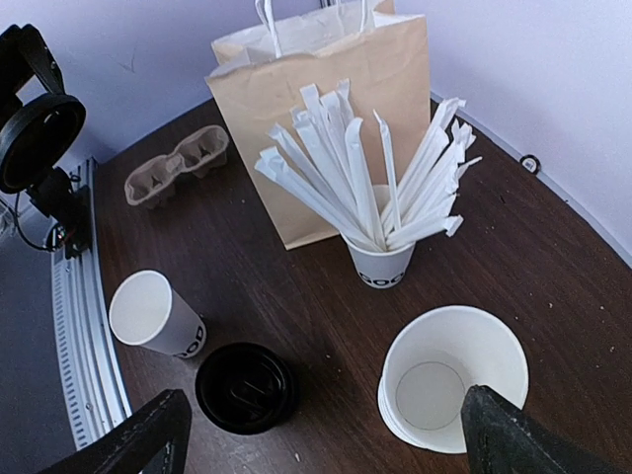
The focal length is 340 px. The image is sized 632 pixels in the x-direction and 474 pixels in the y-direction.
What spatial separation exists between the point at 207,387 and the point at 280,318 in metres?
0.152

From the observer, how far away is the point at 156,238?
1.701 ft

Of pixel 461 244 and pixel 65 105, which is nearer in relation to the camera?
pixel 65 105

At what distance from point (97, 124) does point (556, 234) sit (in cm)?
97.0

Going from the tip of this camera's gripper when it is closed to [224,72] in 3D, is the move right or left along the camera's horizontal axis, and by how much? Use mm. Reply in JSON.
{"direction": "left", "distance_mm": 84}

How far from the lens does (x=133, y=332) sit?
1.030 ft

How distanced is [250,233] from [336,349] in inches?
8.45

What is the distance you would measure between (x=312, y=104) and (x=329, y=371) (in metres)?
0.287

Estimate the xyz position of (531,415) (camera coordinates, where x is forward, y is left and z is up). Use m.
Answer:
(0.291, -0.240, -0.206)

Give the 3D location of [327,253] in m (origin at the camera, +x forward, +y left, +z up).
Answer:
(0.452, -0.008, -0.025)

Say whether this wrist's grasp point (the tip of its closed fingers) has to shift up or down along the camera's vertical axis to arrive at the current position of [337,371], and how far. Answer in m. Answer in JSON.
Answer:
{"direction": "down", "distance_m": 0.103}

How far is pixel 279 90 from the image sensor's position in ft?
0.897

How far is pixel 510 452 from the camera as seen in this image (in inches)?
2.61

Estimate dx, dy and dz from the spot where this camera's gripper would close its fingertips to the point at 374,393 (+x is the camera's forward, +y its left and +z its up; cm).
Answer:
(25.1, -5.8, -12.3)

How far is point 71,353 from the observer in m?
0.417

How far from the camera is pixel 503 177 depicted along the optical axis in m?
0.477

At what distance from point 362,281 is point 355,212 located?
119 millimetres

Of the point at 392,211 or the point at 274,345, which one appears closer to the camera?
the point at 392,211

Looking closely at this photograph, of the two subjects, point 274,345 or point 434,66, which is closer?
point 274,345

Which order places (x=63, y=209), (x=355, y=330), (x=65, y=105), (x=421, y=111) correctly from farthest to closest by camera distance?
(x=63, y=209)
(x=355, y=330)
(x=421, y=111)
(x=65, y=105)

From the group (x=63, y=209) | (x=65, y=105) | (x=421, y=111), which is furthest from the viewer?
(x=63, y=209)

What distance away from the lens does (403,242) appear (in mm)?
320

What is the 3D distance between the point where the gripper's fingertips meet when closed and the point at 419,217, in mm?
215

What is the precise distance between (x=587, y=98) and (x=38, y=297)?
3.262 ft

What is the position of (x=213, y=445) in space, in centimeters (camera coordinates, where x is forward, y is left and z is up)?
(33.0, 12.8, -25.1)

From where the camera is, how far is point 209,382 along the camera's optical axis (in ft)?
0.906

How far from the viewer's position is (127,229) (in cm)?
54.3
